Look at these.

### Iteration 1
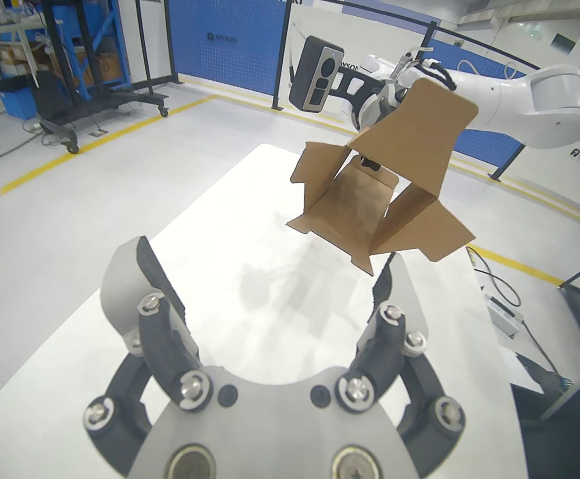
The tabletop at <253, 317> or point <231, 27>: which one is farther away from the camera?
Depth comparison of the tabletop at <253, 317> and point <231, 27>: the farther is point <231, 27>.
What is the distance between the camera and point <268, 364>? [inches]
Point <268, 364> appears at a camera distance of 10 inches.

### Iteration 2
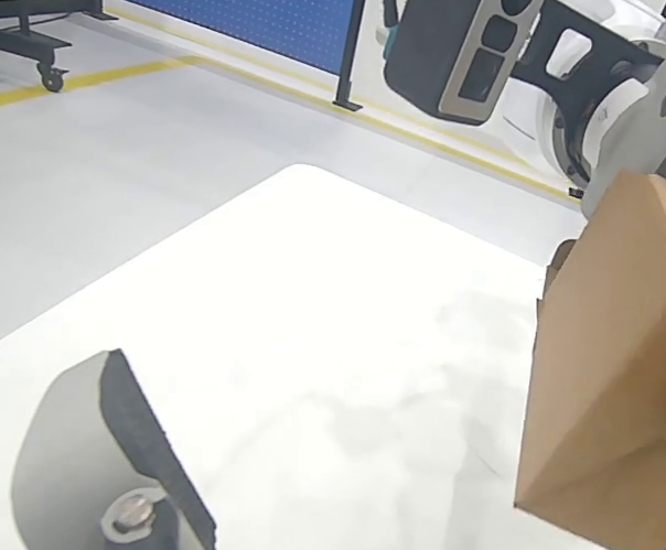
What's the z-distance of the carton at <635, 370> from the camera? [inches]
The carton at <635, 370> is at a depth of 4 inches.
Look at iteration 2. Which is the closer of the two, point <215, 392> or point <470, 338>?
From the camera's viewpoint, the closer of point <215, 392> and point <470, 338> is point <215, 392>.
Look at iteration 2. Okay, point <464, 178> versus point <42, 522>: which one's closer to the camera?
Between point <464, 178> and point <42, 522>, the lens is nearest to point <42, 522>.
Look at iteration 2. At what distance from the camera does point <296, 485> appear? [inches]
From the lens, point <296, 485> is about 11 inches away.
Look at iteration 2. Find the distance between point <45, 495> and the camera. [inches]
Point <45, 495> appears at a camera distance of 3 inches.
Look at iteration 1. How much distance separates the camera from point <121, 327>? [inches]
The distance between the lens and point <121, 327> is 3 inches.
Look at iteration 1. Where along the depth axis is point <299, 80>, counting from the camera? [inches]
Point <299, 80> lies at roughly 9 inches from the camera.
